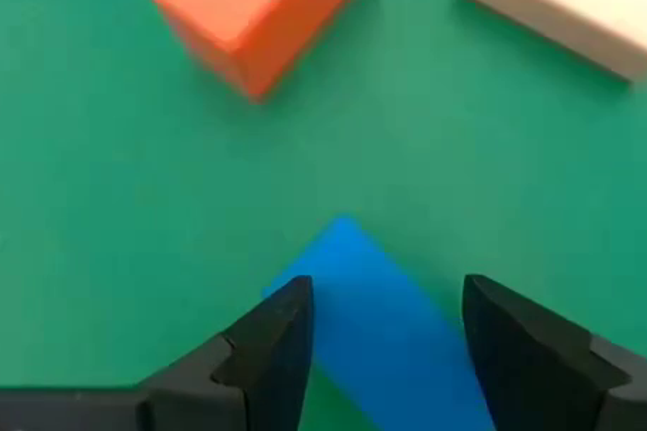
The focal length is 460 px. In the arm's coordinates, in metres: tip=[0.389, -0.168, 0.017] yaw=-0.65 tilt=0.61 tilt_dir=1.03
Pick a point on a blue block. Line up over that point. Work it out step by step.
Blue block: at (368, 314)
Going straight down, the gripper lands at: (386, 298)
Error right in the picture ≈ -0.006 m
Error up in the picture ≈ -0.004 m
Picture right, in the arm's axes = (cos(yaw), sin(yaw)) = (cos(-0.65), sin(-0.65)) = (0.796, -0.605)
Picture up, in the arm's axes = (-sin(yaw), cos(yaw)) = (0.605, 0.796)
Move = error right · picture right + error up · picture up = -0.006 · (0.796, -0.605) + (-0.004) · (0.605, 0.796) = (-0.007, 0.000) m
Goal = tip + move = (0.389, -0.168) + (-0.007, 0.000) = (0.382, -0.168) m
Length of the move = √((-0.007)² + 0.000²) = 0.007 m
Lined up already (within 0.02 m)? 0.007 < 0.02, so yes
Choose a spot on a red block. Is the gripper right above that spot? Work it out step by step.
Red block: at (261, 7)
Going straight down, the gripper lands at: (386, 298)
Error right in the picture ≈ -0.032 m
Error up in the picture ≈ 0.071 m
Picture right, in the arm's axes = (cos(yaw), sin(yaw)) = (cos(-0.65), sin(-0.65)) = (0.796, -0.605)
Picture up, in the arm's axes = (-sin(yaw), cos(yaw)) = (0.605, 0.796)
Move = error right · picture right + error up · picture up = -0.032 · (0.796, -0.605) + 0.071 · (0.605, 0.796) = (0.017, 0.076) m
Goal = tip + move = (0.389, -0.168) + (0.017, 0.076) = (0.406, -0.092) m
Length of the move = √(0.017² + 0.076²) = 0.078 m
Lined up (within 0.02 m)? 0.078 ≥ 0.02, so no
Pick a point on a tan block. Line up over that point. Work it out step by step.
Tan block: at (588, 7)
Going straight down, the gripper lands at: (386, 298)
Error right in the picture ≈ 0.059 m
Error up in the picture ≈ 0.081 m
Picture right, in the arm's axes = (cos(yaw), sin(yaw)) = (cos(-0.65), sin(-0.65)) = (0.796, -0.605)
Picture up, in the arm's axes = (-sin(yaw), cos(yaw)) = (0.605, 0.796)
Move = error right · picture right + error up · picture up = 0.059 · (0.796, -0.605) + 0.081 · (0.605, 0.796) = (0.096, 0.029) m
Goal = tip + move = (0.389, -0.168) + (0.096, 0.029) = (0.485, -0.139) m
Length of the move = √(0.096² + 0.029²) = 0.100 m
Lined up already (within 0.02 m)? 0.100 ≥ 0.02, so no
